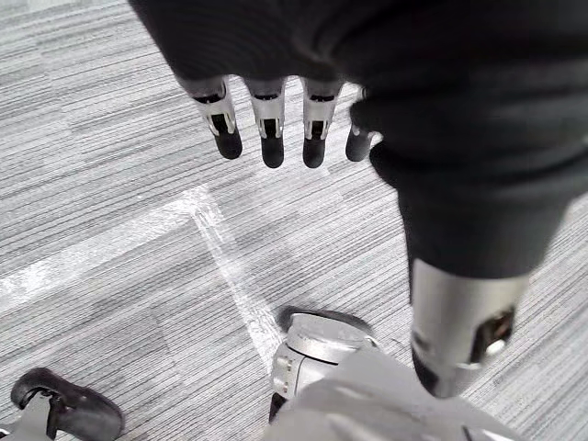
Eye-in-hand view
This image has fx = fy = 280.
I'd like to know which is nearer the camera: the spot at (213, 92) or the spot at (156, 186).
the spot at (213, 92)

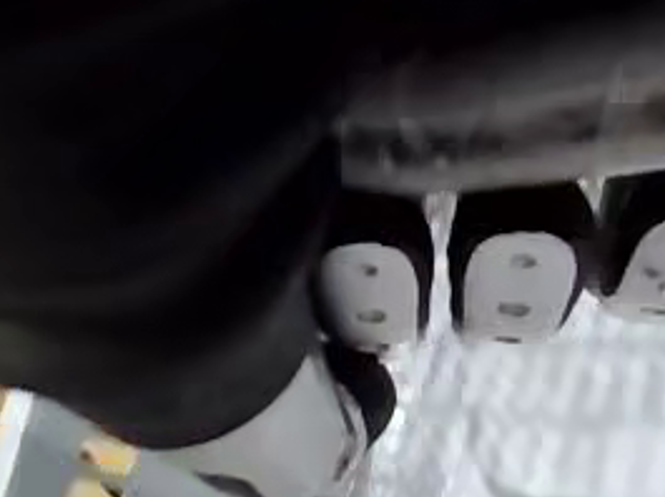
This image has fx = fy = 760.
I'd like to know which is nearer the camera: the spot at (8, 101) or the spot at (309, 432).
the spot at (8, 101)

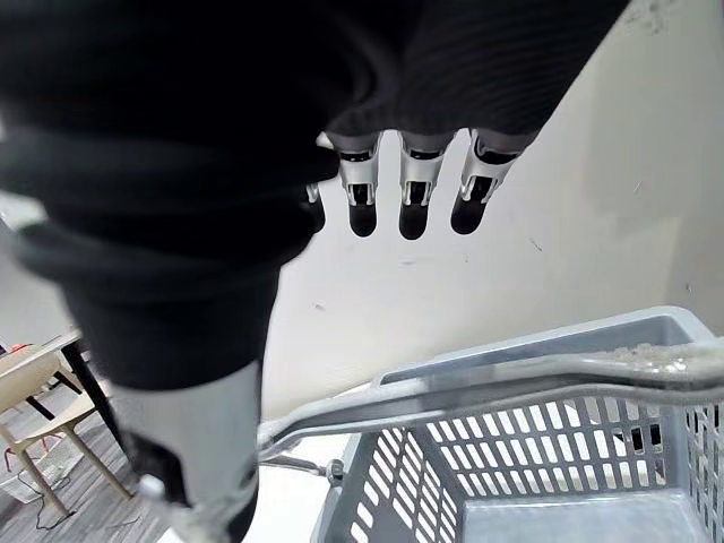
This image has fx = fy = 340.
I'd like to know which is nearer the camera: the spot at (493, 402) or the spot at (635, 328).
the spot at (493, 402)

